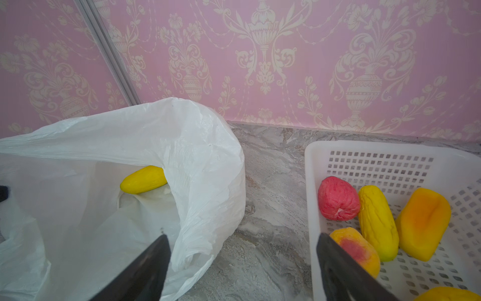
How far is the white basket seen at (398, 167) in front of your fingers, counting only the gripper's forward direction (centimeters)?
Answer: approx. 19.8 centimeters
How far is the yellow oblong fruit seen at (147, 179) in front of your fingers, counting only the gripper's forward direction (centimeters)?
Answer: approx. 26.5 centimeters
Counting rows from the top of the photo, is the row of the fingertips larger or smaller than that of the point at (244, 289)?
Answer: smaller
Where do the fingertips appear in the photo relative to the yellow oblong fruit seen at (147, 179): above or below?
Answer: below
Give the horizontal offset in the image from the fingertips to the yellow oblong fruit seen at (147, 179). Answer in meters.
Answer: 0.219 meters left
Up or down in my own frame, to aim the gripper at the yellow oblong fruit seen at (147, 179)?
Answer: down
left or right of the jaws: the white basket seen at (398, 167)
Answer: right
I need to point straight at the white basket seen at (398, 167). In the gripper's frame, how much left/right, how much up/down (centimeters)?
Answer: 29.3 centimeters right, 8.6 centimeters down
